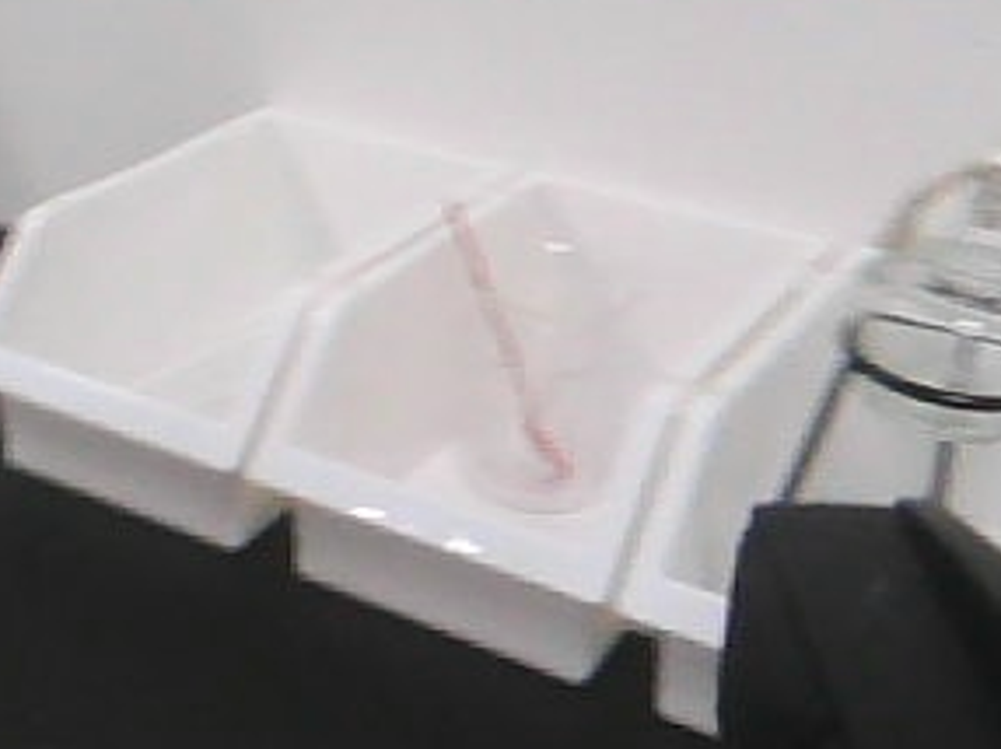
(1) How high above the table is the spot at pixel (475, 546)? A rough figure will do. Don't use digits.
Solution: Six centimetres
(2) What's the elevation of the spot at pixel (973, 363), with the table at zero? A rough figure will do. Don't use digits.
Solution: Thirteen centimetres
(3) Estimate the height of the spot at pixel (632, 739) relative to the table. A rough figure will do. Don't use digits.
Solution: Zero centimetres
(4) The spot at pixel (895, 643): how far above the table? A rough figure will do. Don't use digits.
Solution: Thirty-five centimetres
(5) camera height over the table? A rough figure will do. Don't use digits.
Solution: Forty-one centimetres
